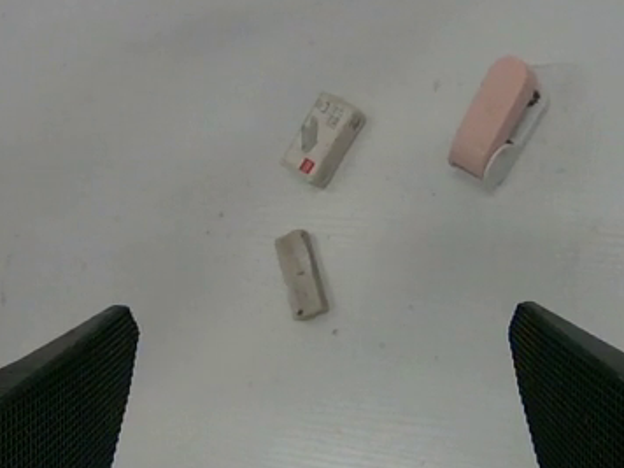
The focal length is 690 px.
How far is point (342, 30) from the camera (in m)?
0.46
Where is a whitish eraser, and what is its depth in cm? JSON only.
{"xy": [333, 123], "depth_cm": 42.8}
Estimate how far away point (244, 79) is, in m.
0.49
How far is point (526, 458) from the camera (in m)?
0.35
